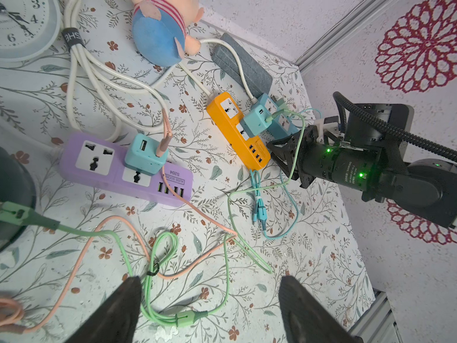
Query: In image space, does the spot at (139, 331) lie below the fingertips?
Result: yes
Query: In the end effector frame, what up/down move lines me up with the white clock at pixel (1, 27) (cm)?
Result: up by 12.3 centimetres
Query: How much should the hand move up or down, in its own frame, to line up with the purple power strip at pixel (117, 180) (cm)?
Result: down by 2.2 centimetres
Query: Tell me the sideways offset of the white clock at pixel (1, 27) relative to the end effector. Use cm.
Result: left by 21.0 centimetres
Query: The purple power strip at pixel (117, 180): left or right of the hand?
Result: left
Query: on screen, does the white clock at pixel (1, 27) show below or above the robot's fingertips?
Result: above
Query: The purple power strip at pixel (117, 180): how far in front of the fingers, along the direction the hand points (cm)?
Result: 14.2 centimetres
